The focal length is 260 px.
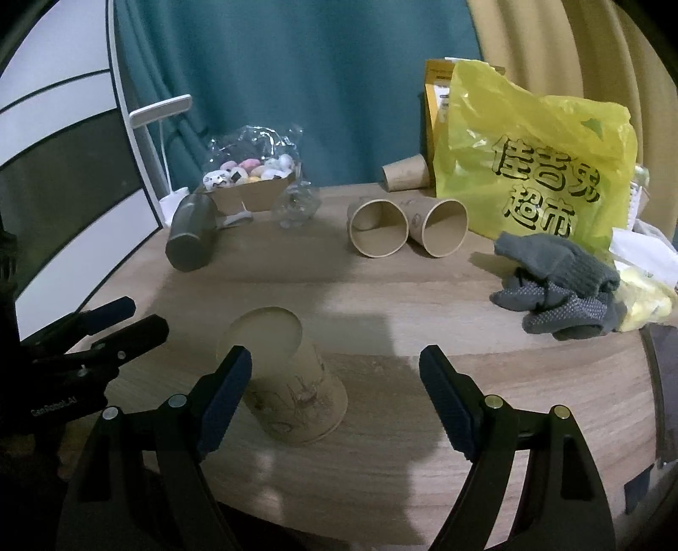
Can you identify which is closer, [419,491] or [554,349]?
[419,491]

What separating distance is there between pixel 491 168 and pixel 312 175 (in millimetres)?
406

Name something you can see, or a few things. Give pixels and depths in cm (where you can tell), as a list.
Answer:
- yellow plastic bag [533,157]: 24.1 cm
- clear glass [296,206]
- wooden table [381,304]: 25.6 cm
- brown paper cup [288,372]: 12.2 cm

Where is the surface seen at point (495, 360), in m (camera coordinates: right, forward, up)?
(0.130, 0.178, -0.067)

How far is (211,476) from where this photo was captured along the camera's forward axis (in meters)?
0.137

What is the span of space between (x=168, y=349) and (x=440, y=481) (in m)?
0.292

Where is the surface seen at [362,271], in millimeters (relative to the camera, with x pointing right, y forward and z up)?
(31, 304, 9)

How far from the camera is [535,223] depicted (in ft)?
0.812

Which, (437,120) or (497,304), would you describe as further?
(437,120)

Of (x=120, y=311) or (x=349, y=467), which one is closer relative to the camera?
(x=349, y=467)

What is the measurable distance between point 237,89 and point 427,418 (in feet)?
2.167

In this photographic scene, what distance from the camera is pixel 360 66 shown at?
1.260ft

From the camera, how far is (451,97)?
0.896 ft

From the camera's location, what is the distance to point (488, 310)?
22.1 cm

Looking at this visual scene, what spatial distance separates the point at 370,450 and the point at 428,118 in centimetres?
49.9

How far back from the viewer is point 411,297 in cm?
25.6

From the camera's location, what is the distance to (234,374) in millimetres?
94

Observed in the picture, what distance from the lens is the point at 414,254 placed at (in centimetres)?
31.3
